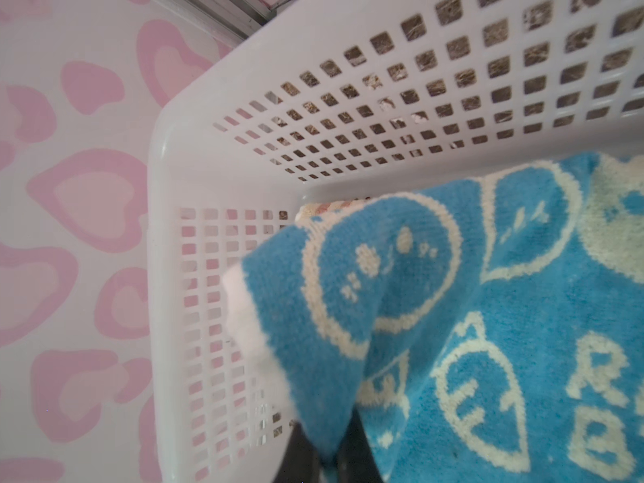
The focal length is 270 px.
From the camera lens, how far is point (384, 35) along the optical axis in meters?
0.088

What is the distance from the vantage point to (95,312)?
210 millimetres

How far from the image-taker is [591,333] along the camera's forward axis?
0.315 feet

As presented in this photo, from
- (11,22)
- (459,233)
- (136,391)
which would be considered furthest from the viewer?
(136,391)

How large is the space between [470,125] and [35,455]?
0.334 meters

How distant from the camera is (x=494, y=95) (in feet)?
0.344

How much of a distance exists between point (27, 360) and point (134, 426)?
102mm

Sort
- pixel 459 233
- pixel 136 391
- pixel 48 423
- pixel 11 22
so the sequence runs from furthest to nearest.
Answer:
pixel 136 391
pixel 48 423
pixel 11 22
pixel 459 233

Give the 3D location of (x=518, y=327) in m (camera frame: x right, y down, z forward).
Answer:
(0.079, 0.032, 0.107)

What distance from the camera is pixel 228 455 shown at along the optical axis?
185 mm

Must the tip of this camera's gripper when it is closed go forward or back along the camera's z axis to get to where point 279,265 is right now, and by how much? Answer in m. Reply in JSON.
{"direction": "back", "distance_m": 0.028}

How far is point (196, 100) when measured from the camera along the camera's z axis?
13.4 centimetres

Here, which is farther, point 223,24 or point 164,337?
point 223,24

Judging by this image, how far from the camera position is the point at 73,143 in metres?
0.190

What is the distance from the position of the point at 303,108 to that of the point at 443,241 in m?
0.089

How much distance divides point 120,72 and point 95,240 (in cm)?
12.0

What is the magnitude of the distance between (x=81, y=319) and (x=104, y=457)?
0.371 ft

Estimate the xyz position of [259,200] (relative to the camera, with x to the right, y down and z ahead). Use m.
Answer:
(-0.046, -0.028, 0.200)

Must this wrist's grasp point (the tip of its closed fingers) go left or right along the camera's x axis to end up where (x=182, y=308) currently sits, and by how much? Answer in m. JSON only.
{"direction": "left", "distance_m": 0.088}

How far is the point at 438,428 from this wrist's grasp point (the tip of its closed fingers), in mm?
62

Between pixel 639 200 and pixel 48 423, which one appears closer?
pixel 639 200

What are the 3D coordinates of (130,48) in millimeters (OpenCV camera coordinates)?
(-147, -139, 210)

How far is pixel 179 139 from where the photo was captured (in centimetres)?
15.3

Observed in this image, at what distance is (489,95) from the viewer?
10.5 centimetres

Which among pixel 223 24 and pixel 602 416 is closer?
pixel 602 416

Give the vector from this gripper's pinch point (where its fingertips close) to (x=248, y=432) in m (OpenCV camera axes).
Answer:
(-0.053, 0.077, 0.101)

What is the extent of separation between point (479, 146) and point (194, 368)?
205 millimetres
